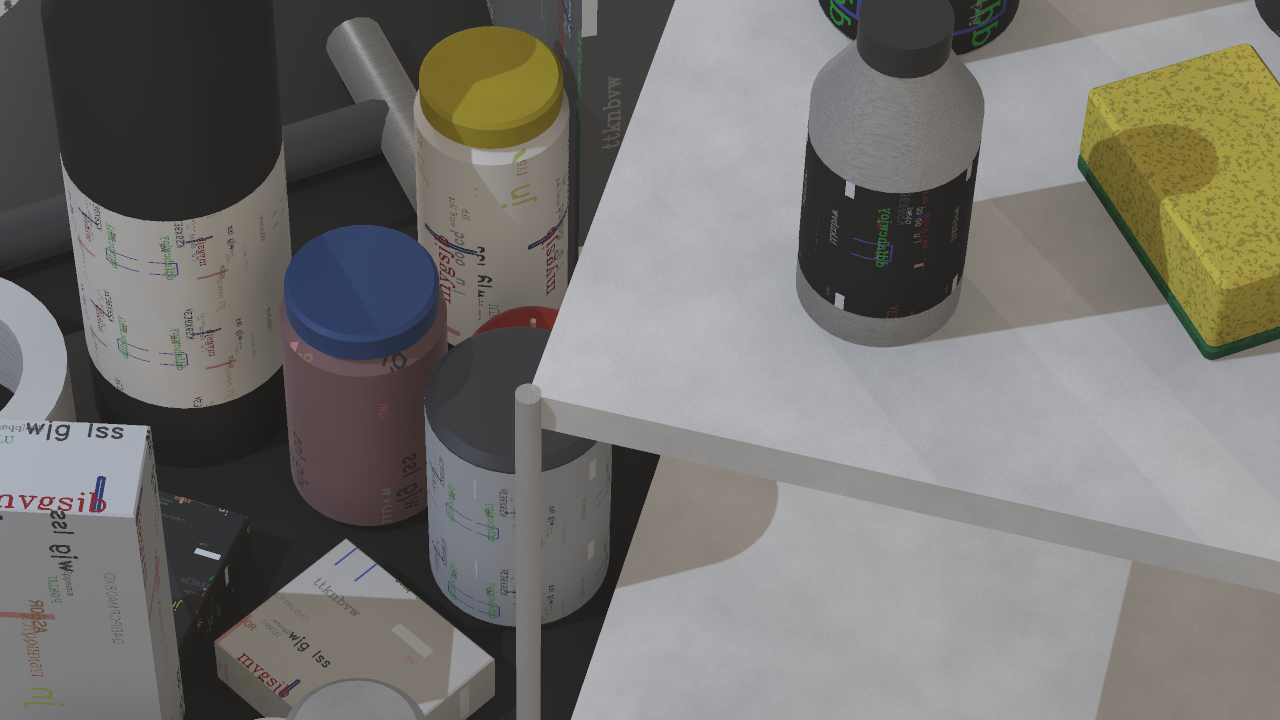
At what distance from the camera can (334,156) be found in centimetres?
169.7

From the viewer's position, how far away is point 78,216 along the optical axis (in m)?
1.510

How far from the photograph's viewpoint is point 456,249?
1.592 m

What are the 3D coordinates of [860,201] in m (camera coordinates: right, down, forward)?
(0.071, -0.051, 1.222)

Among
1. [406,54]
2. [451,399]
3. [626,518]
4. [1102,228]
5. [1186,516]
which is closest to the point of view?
[1186,516]

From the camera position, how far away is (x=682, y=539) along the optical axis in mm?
1564

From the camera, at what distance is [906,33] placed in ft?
3.899

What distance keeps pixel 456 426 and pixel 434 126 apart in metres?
0.139

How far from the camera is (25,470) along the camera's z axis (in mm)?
1370

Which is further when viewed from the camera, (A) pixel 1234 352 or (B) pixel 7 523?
(B) pixel 7 523

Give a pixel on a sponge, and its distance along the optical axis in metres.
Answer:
[1197,189], 1.271 metres

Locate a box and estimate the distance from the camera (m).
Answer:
(352, 639), 1.516 m

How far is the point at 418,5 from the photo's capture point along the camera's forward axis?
1.781m

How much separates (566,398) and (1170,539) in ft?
0.664

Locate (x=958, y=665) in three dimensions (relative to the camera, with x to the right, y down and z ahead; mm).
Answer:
(127, 122, 1527)

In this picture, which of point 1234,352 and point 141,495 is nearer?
point 1234,352

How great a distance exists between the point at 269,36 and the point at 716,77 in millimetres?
198

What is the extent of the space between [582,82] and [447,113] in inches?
2.27

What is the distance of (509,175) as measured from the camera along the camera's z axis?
1.553 m
